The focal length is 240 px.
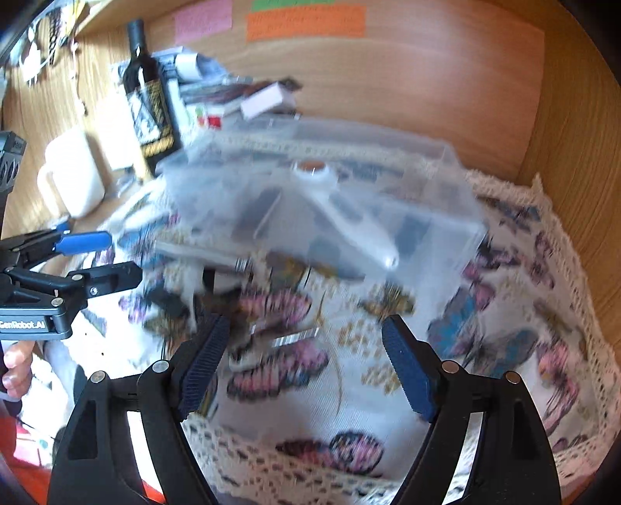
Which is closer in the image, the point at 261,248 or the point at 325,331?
the point at 325,331

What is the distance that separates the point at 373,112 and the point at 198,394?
42.1 centimetres

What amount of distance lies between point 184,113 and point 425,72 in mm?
388

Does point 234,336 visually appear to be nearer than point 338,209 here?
Yes

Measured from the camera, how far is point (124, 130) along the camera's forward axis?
0.30m

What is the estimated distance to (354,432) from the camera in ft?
0.34

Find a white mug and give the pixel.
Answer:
(74, 175)

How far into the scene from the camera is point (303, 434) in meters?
0.10

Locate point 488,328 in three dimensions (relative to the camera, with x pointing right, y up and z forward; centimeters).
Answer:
(14.2, -5.4, 13.8)

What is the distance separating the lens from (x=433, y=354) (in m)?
0.08

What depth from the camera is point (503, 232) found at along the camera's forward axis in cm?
21.1

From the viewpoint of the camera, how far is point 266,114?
0.33 metres

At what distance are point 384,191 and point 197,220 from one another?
0.21 metres

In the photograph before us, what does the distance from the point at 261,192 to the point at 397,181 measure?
0.20 meters

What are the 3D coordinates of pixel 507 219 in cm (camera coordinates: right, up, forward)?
(27.0, 5.0, 22.9)

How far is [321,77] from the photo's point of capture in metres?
0.32

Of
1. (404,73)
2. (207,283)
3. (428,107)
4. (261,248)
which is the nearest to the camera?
(207,283)

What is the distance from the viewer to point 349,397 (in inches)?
4.65
